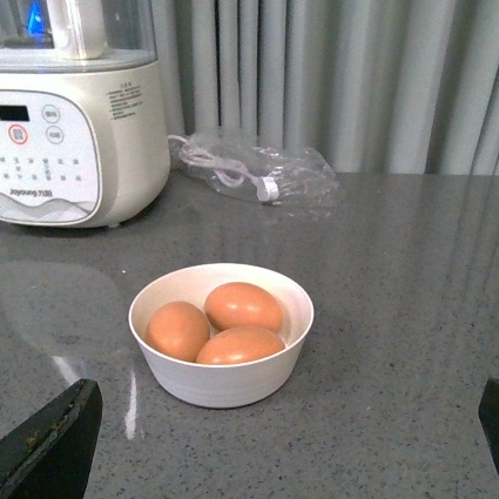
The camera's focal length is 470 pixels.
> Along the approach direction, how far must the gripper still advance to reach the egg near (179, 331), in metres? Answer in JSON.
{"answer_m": 0.166}
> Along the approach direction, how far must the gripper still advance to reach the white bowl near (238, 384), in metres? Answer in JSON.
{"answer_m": 0.132}
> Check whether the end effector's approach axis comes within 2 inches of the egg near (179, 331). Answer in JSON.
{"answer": false}
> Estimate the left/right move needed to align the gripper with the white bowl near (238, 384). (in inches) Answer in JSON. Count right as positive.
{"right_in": -0.4}
